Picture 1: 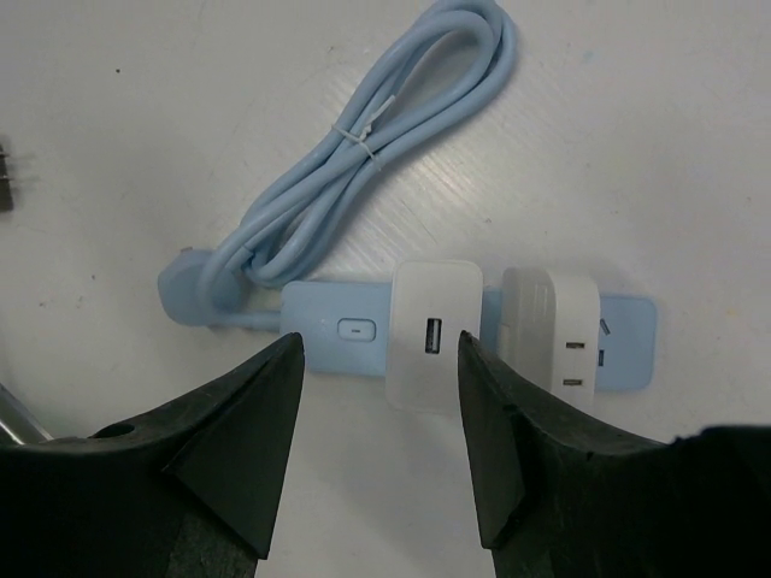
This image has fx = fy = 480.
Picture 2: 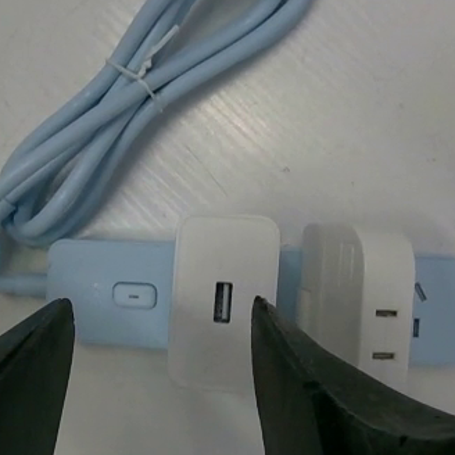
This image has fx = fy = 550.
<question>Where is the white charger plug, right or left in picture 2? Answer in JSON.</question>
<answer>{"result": "right"}</answer>
